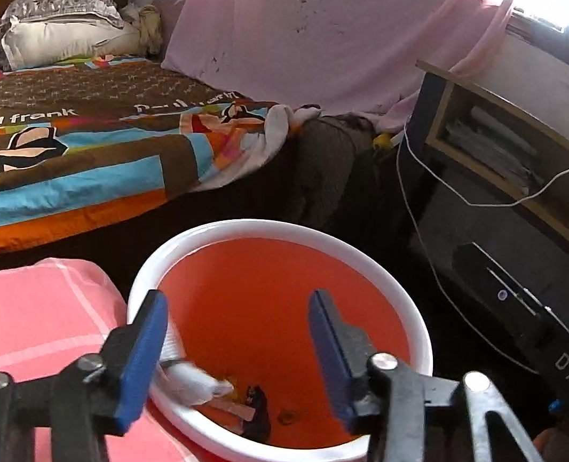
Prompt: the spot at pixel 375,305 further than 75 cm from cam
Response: No.

